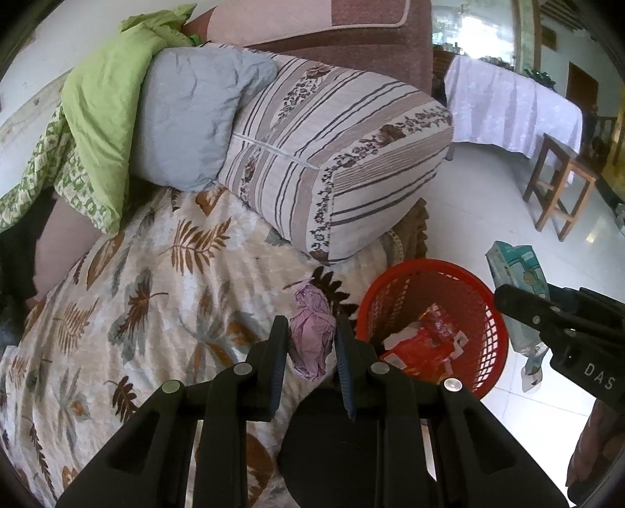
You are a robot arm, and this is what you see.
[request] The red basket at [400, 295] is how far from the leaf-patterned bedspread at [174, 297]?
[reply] ~0.34 m
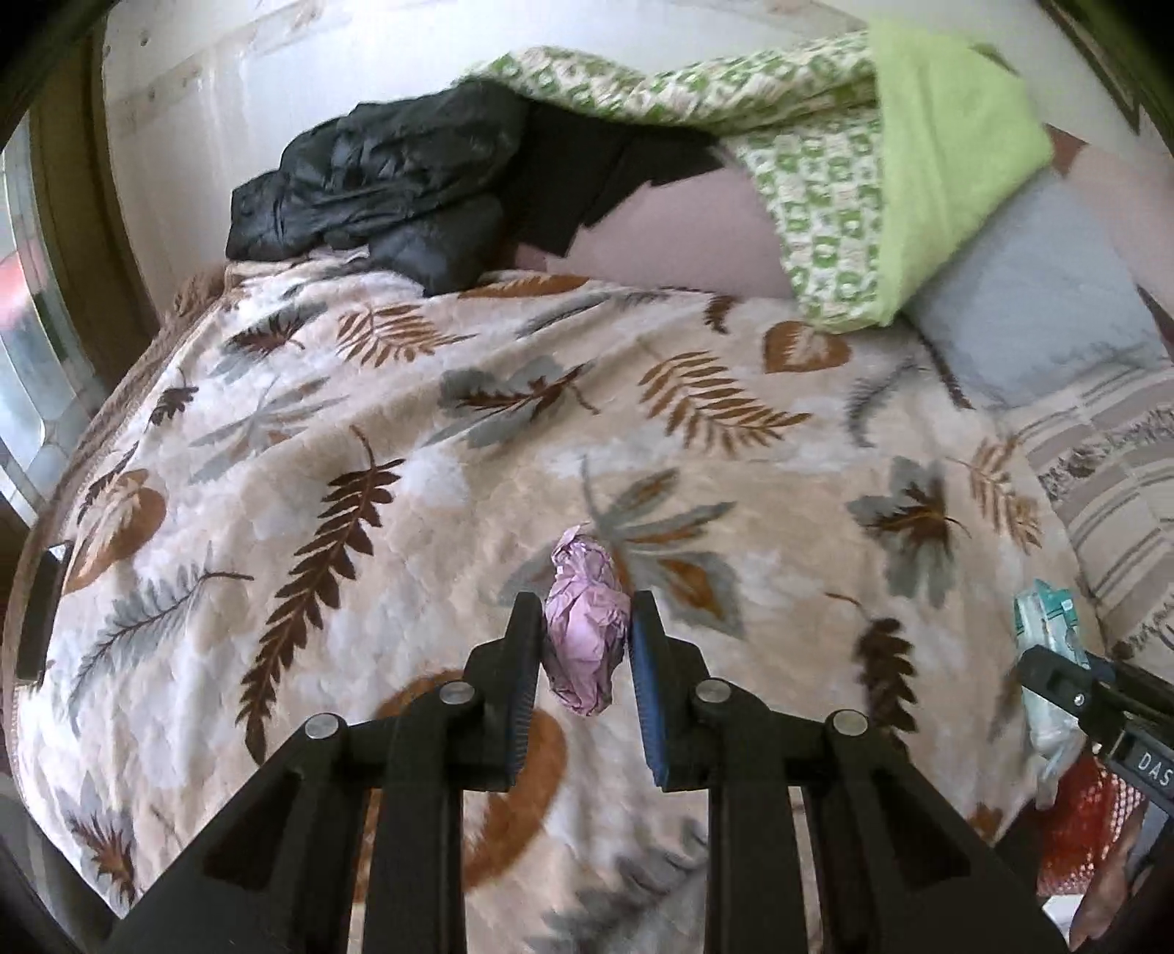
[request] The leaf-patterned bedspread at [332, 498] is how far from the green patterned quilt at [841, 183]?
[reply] ~0.68 m
